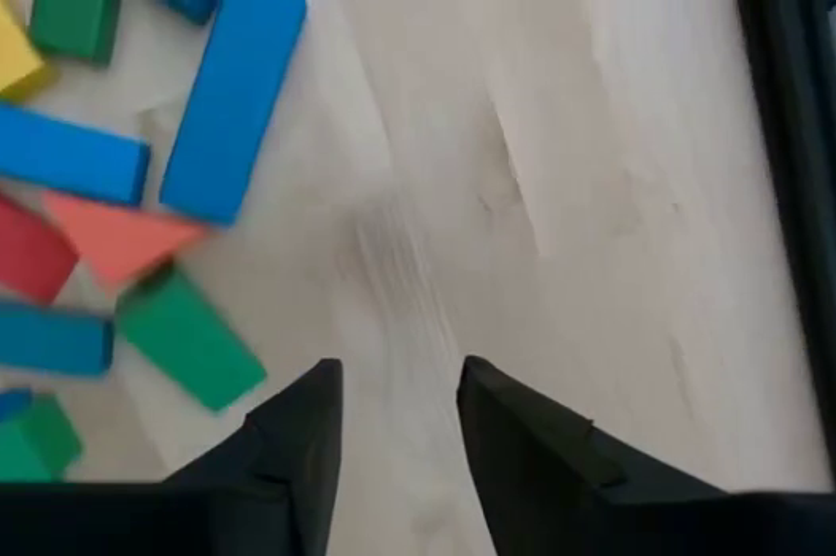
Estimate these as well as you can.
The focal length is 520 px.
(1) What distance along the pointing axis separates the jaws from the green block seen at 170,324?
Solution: 8.4cm
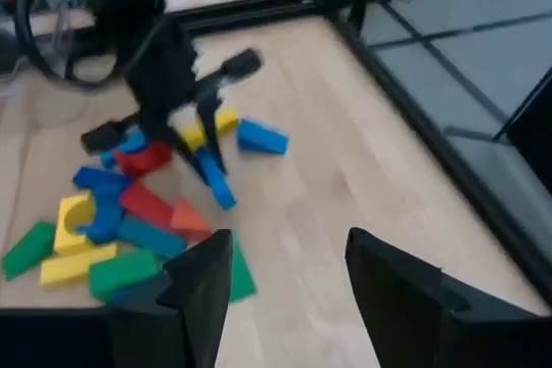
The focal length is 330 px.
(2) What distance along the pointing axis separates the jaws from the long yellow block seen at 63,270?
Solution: 16.9cm
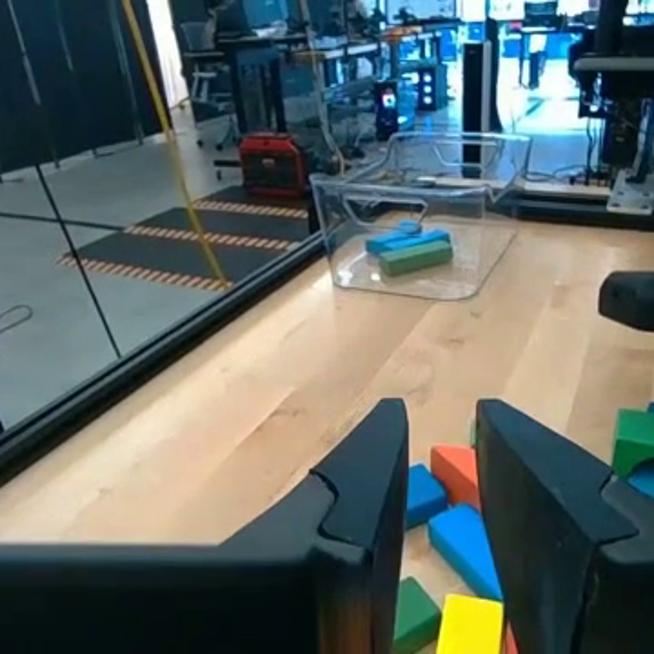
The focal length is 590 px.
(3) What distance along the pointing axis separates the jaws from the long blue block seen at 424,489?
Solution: 16.6cm
